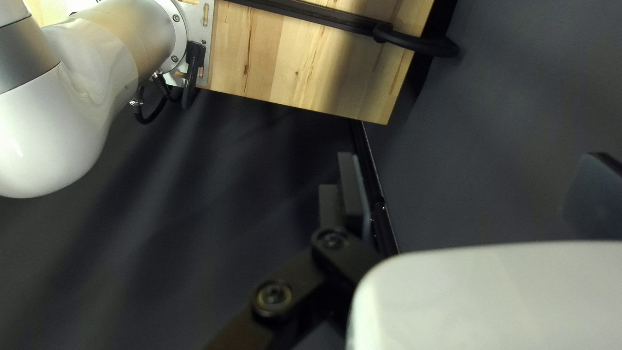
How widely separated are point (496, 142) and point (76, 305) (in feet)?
2.23

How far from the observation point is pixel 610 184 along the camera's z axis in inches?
4.92

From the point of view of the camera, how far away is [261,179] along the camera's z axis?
87.1 centimetres

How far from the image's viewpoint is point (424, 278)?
72 millimetres

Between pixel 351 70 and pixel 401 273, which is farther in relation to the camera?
pixel 351 70

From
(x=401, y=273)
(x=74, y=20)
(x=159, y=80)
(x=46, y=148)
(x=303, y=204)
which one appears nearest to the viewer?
(x=401, y=273)

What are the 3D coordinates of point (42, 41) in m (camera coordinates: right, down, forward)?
(-0.190, -0.094, 0.263)

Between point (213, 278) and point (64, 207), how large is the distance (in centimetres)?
33.2

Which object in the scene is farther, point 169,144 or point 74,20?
point 169,144

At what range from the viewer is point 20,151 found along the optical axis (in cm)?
26.6

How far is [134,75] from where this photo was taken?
0.38 meters

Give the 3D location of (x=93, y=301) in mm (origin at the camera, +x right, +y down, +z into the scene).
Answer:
(-352, 205, 607)

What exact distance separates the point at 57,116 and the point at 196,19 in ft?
0.94

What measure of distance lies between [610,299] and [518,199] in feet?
1.46

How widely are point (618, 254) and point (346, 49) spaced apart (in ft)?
1.64

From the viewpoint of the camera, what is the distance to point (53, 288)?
2.006ft

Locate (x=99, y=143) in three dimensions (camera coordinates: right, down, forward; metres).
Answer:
(-0.174, -0.026, 0.308)

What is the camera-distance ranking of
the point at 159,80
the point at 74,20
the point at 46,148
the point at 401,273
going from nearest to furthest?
the point at 401,273 → the point at 46,148 → the point at 74,20 → the point at 159,80

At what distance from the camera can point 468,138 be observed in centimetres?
57.5

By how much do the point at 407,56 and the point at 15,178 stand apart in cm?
48.5

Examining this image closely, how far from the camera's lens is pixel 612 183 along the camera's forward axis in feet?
0.41

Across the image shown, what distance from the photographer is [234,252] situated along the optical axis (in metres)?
0.72

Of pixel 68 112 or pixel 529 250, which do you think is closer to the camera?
pixel 529 250
